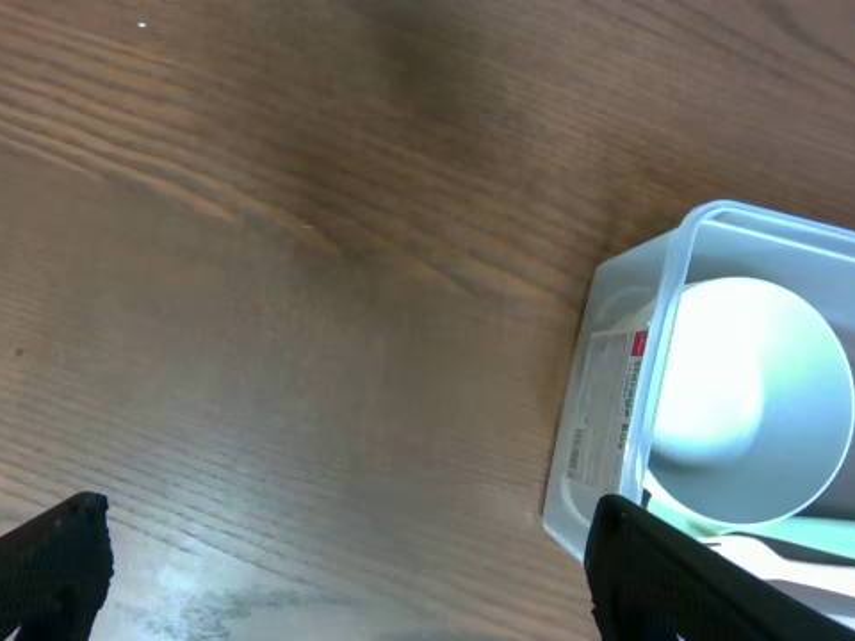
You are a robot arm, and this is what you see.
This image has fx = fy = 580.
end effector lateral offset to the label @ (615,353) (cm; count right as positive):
+13.5
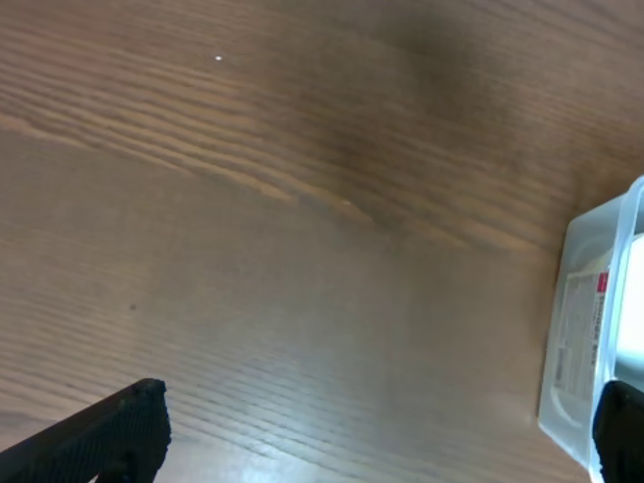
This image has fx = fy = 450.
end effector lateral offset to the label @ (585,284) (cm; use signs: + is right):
+13.4
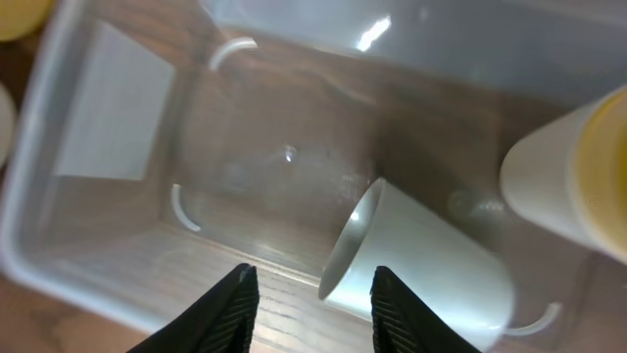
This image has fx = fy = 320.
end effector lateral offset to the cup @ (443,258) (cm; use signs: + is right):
+6.3
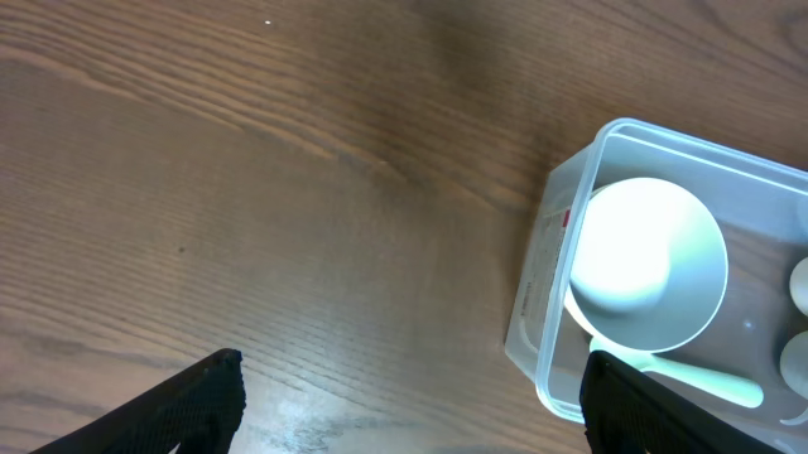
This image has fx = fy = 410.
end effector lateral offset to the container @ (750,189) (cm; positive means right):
+24.2
